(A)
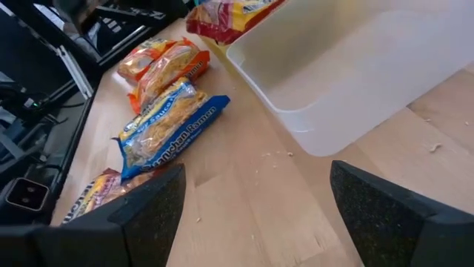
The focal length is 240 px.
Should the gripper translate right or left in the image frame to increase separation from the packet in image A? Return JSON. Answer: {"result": "right"}
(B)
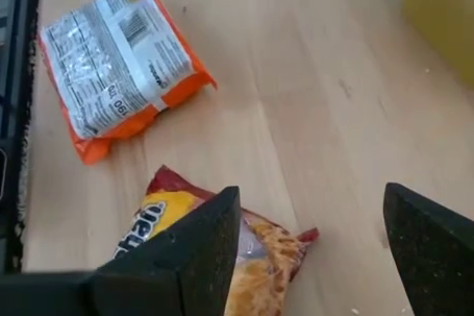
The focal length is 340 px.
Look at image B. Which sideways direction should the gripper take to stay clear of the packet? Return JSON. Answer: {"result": "right"}
